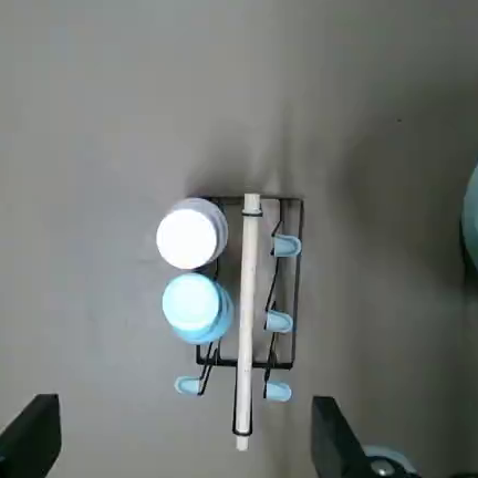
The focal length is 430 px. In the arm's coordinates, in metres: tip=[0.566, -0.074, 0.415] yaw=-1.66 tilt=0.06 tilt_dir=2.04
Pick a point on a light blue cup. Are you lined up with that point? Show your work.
Light blue cup: at (198, 307)
Spot straight below the gripper: (226, 251)
Gap right in the picture ≈ -0.022 m
Gap up in the picture ≈ -0.034 m
Picture right, in the arm's axes = (cos(yaw), sin(yaw)) = (cos(-1.66), sin(-1.66)) = (-0.089, -0.996)
Picture up, in the arm's axes = (-sin(yaw), cos(yaw)) = (0.996, -0.089)
Move = gap right × picture right + gap up × picture up = -0.022 × (-0.089, -0.996) + (-0.034) × (0.996, -0.089) = (-0.032, 0.025) m
Goal = tip + move = (0.566, -0.074) + (-0.032, 0.025) = (0.534, -0.049) m
Distance to move = √((-0.032)² + 0.025²) = 0.041 m
Lined up (within 0.02 m)? 0.041 ≥ 0.02, so no
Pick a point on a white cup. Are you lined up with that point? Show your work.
White cup: at (193, 231)
Spot straight below the gripper: (226, 251)
Gap right in the picture ≈ -0.026 m
Gap up in the picture ≈ 0.040 m
Picture right, in the arm's axes = (cos(yaw), sin(yaw)) = (cos(-1.66), sin(-1.66)) = (-0.089, -0.996)
Picture up, in the arm's axes = (-sin(yaw), cos(yaw)) = (0.996, -0.089)
Move = gap right × picture right + gap up × picture up = -0.026 × (-0.089, -0.996) + 0.040 × (0.996, -0.089) = (0.042, 0.022) m
Goal = tip + move = (0.566, -0.074) + (0.042, 0.022) = (0.608, -0.052) m
Distance to move = √(0.042² + 0.022²) = 0.047 m
Lined up (within 0.02 m)? 0.047 ≥ 0.02, so no
